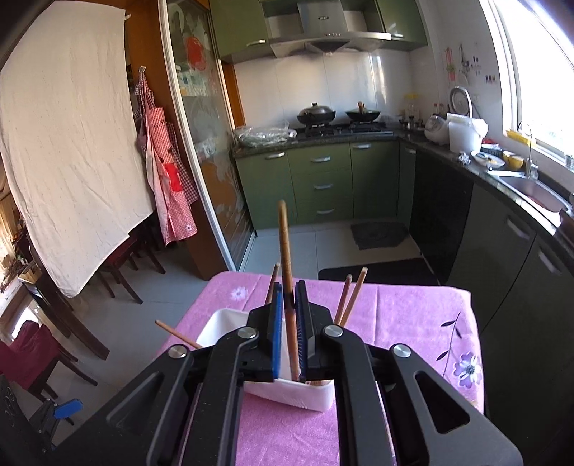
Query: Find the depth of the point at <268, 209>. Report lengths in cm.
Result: 186.7
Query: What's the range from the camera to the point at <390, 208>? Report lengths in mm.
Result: 1748
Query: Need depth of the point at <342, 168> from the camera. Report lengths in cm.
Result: 159.3
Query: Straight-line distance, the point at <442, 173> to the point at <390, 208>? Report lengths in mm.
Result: 841
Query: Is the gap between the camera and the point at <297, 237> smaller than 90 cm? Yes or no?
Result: No.
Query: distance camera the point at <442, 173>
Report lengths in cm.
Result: 91.6
